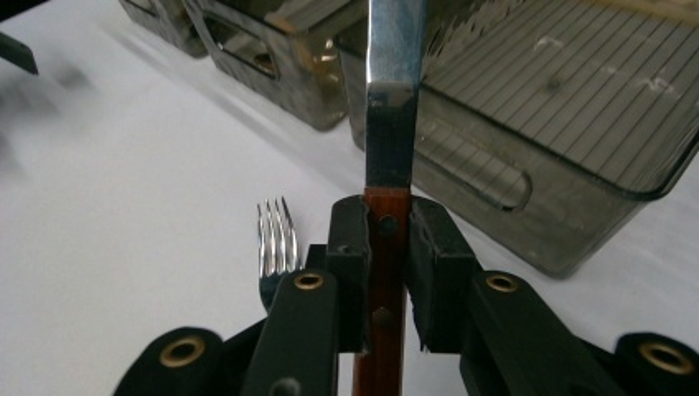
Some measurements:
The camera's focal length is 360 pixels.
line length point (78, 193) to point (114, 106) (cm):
10
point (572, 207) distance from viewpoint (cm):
14
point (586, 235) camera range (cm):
14
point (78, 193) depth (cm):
26
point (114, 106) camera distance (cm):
31
